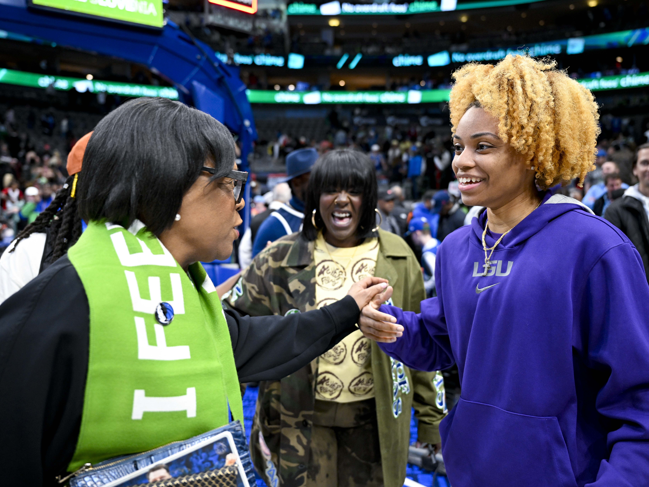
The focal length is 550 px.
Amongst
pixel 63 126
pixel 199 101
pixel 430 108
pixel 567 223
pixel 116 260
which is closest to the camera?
pixel 116 260

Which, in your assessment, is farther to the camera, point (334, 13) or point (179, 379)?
point (334, 13)

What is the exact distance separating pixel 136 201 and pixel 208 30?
31.4 metres

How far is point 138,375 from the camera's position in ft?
3.81

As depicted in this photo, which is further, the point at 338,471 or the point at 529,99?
the point at 338,471

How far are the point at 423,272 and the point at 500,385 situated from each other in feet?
14.5

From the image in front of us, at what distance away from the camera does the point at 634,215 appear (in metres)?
4.07

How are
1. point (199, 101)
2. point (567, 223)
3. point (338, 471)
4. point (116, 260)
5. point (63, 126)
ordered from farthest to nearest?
point (63, 126)
point (199, 101)
point (338, 471)
point (567, 223)
point (116, 260)

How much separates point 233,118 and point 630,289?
704 centimetres

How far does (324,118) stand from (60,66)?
15015 millimetres

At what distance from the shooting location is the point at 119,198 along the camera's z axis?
4.13ft

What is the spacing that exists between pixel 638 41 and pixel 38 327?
103 feet

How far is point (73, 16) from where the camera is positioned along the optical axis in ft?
19.6

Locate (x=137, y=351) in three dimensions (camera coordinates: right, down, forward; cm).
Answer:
(-40, 23, 116)

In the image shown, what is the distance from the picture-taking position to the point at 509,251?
1.65 meters

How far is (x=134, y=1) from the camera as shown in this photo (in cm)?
609

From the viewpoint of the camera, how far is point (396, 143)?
25017 millimetres

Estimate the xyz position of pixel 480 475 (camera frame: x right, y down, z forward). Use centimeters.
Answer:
(45, 67, 159)

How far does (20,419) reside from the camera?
1.07 m

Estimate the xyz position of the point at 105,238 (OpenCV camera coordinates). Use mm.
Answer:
(-493, -12, 1242)

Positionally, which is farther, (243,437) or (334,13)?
(334,13)

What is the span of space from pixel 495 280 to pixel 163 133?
3.34ft

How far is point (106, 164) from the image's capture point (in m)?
1.28
